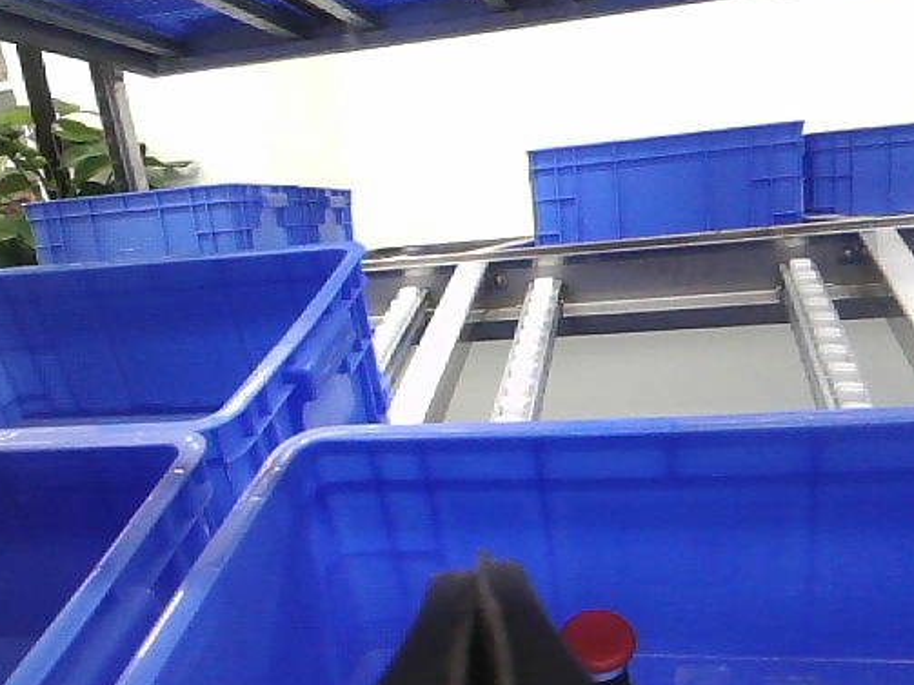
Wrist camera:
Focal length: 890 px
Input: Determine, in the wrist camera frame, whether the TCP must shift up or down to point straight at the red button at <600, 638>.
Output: down
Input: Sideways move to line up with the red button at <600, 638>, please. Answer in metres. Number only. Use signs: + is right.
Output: 0.066
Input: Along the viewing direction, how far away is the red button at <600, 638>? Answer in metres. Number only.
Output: 0.454
